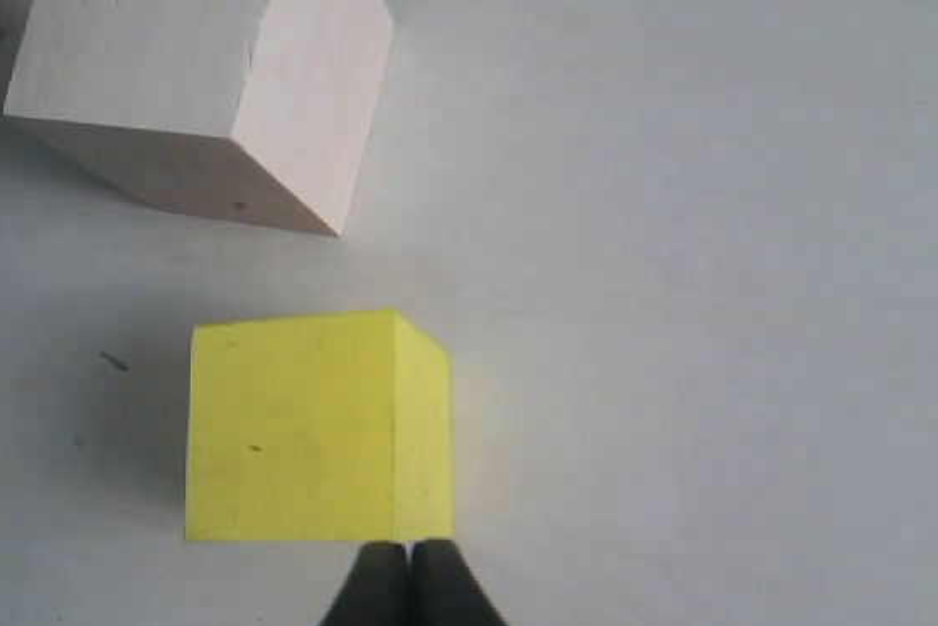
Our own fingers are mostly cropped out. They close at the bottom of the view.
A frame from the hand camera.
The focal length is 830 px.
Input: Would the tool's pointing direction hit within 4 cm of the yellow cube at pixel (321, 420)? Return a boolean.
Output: true
